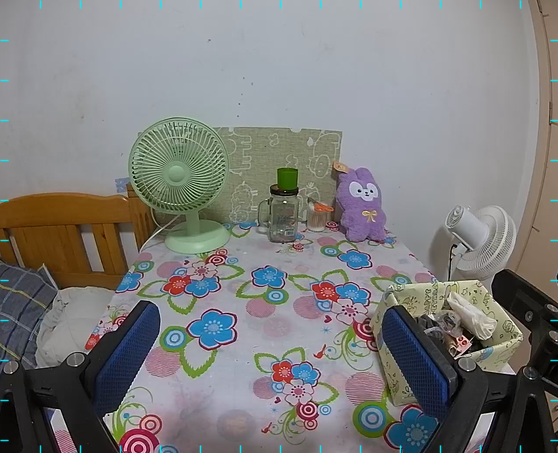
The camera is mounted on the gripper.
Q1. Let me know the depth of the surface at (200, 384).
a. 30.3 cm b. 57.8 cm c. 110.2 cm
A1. a. 30.3 cm

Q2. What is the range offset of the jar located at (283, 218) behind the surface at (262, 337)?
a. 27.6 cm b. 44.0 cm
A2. a. 27.6 cm

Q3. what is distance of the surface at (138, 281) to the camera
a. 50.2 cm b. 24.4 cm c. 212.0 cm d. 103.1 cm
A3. a. 50.2 cm

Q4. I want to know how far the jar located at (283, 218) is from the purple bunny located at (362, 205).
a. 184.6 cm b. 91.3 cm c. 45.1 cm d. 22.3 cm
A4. d. 22.3 cm

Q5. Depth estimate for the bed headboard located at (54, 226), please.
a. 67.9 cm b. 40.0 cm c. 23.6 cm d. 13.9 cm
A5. a. 67.9 cm

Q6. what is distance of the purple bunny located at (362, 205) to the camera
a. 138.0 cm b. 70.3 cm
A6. b. 70.3 cm

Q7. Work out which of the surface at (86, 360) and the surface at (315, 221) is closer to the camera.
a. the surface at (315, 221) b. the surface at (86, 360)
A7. b. the surface at (86, 360)

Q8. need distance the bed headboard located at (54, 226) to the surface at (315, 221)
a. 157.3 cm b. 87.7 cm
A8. b. 87.7 cm

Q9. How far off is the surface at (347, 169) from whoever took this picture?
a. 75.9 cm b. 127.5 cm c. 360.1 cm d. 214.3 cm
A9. a. 75.9 cm

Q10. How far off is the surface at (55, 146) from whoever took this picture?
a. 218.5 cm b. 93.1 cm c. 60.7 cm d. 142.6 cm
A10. c. 60.7 cm

